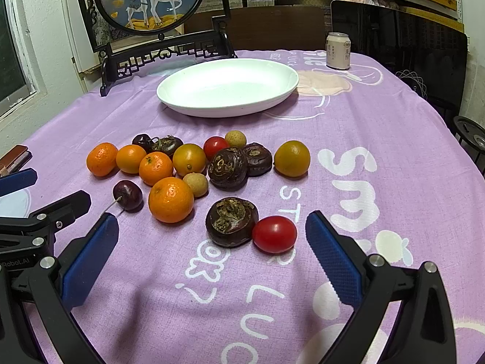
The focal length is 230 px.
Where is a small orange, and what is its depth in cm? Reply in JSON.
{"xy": [170, 200], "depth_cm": 17.8}
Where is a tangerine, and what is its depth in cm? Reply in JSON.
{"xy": [101, 157], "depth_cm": 24.8}
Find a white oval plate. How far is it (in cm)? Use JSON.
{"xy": [231, 86], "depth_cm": 42.7}
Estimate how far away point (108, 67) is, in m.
0.572
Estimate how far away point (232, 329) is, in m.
0.112
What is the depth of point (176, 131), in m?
0.324
